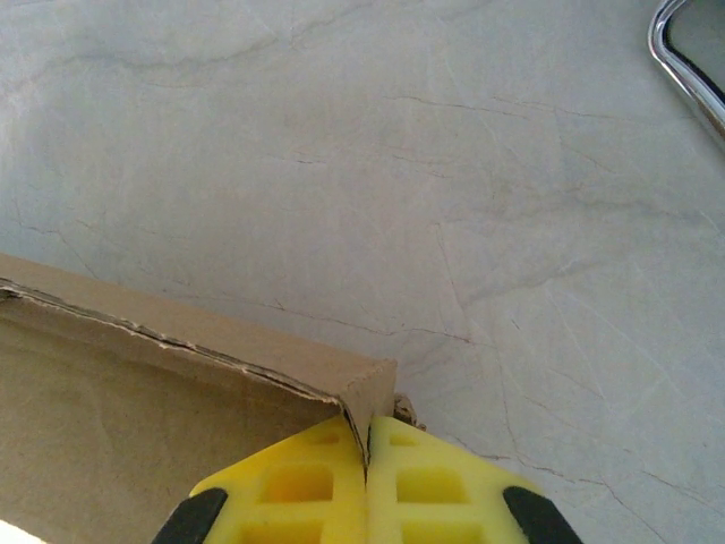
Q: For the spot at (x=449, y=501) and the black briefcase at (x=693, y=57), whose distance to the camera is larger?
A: The black briefcase at (x=693, y=57) is deeper.
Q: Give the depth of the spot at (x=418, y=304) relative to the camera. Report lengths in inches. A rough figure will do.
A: It's about 9 in away.
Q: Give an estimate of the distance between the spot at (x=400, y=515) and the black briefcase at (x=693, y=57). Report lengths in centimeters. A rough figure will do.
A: Around 23 cm, point to point.
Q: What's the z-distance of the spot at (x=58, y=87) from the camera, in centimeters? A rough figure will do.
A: The camera is 30 cm from the spot at (x=58, y=87).
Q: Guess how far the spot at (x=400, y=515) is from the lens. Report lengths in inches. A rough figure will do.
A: About 2 in.
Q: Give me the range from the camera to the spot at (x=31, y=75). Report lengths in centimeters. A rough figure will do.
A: Roughly 31 cm.
